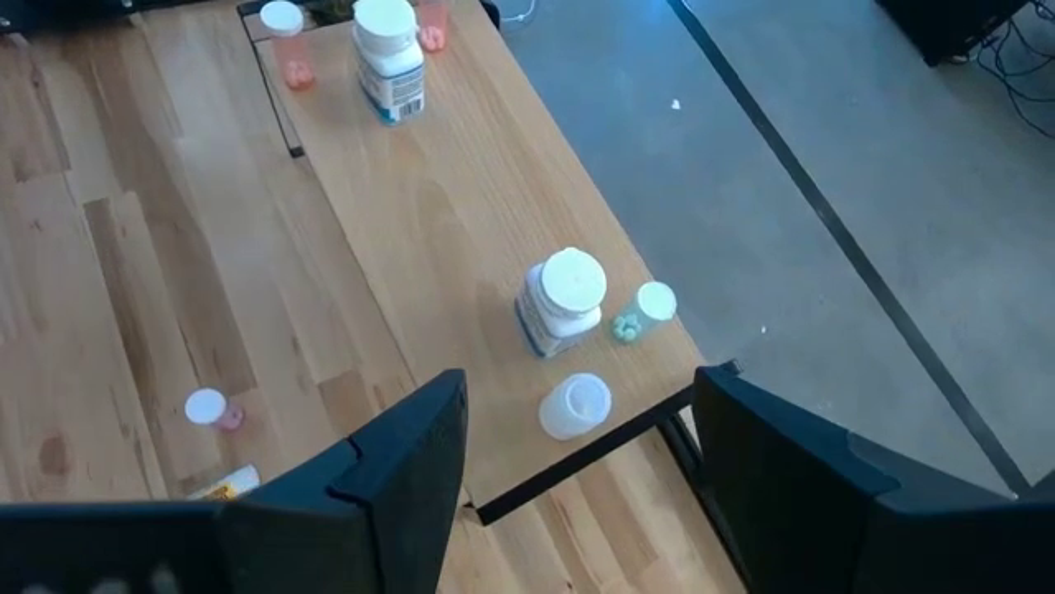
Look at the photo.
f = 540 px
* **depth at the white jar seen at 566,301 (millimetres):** 305
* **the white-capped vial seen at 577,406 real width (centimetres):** 3.1
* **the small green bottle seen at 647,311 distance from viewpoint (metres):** 0.341
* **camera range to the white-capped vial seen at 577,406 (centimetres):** 30.7
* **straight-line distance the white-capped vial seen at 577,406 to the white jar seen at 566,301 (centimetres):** 6.1
